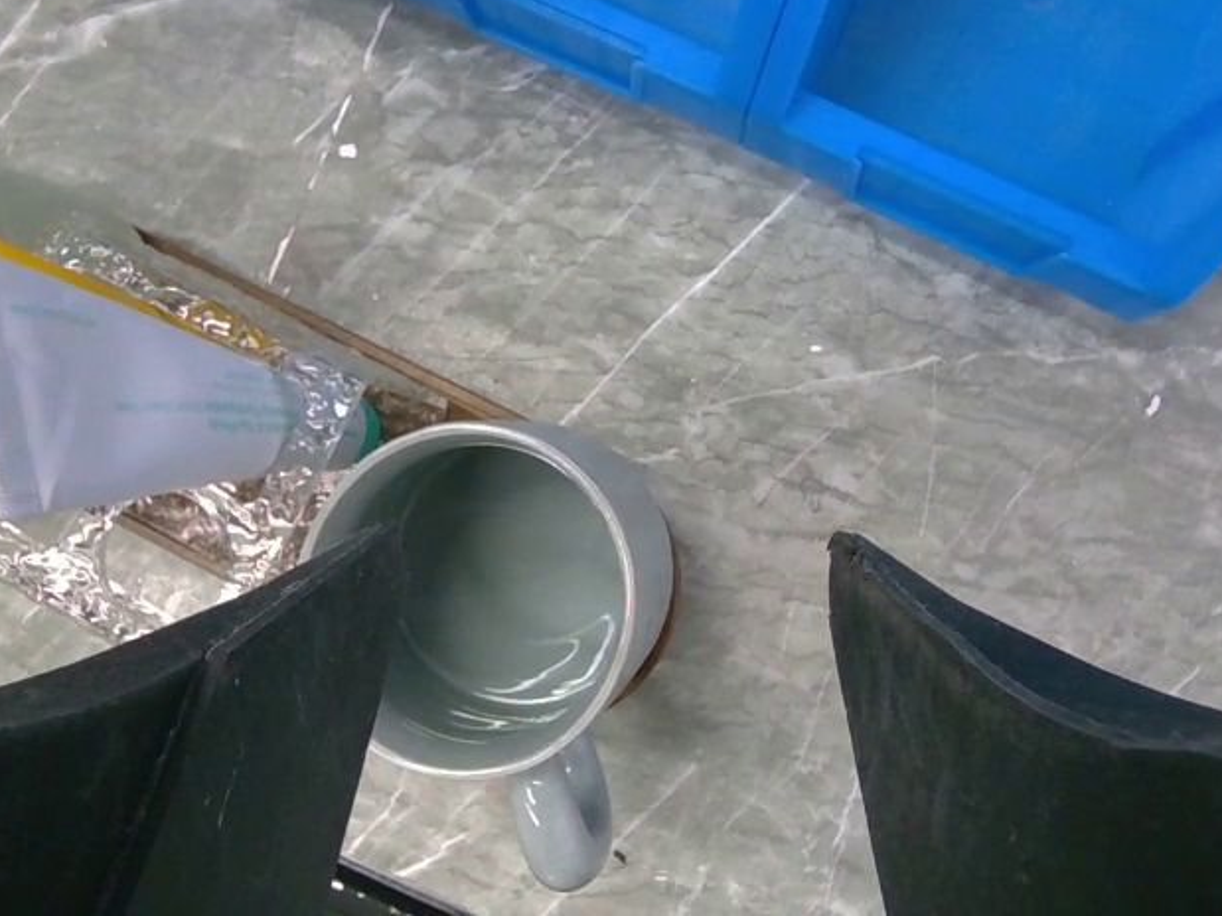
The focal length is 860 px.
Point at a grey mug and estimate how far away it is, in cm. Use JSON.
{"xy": [520, 510], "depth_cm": 29.8}
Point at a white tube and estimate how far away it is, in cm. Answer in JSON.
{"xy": [131, 413], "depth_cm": 17.7}
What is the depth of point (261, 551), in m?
0.23
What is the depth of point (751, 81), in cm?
27.3
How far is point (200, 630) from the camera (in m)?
0.10
